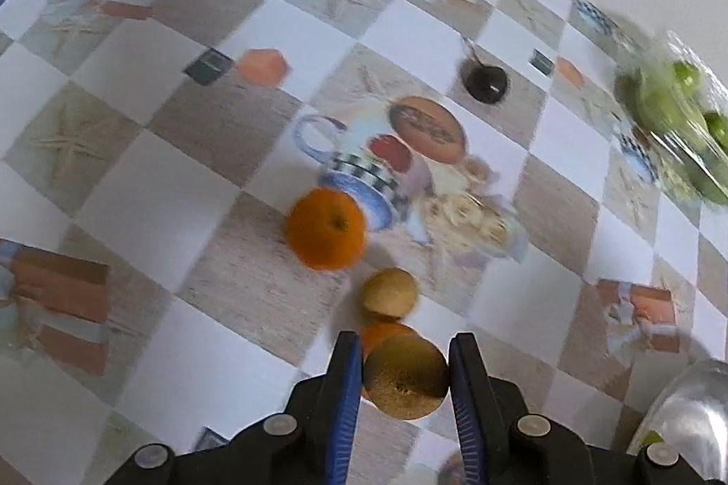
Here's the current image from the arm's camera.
The estimated width of the small yellow fruit near [391, 289] is 0.026 m.
The distance from the camera to the small yellow fruit near [391, 289] is 0.192 m.
